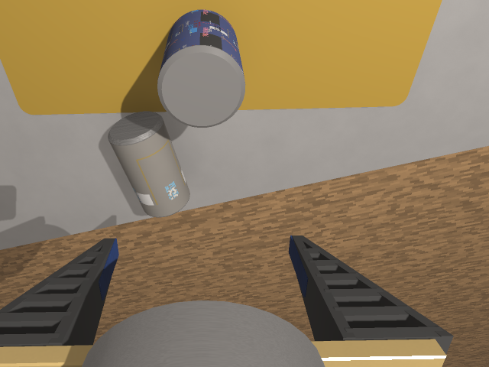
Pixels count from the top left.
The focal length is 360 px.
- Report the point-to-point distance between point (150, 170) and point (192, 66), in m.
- 0.156 metres
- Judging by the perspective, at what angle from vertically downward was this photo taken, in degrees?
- 40 degrees
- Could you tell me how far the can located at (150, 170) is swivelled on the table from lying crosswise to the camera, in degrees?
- 80 degrees
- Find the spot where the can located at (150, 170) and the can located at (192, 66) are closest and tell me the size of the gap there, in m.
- 0.049 metres
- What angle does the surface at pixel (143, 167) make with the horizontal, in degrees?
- 3 degrees
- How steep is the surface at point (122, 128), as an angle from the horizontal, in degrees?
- 90 degrees
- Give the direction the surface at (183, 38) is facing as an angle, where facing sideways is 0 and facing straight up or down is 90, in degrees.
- 0 degrees
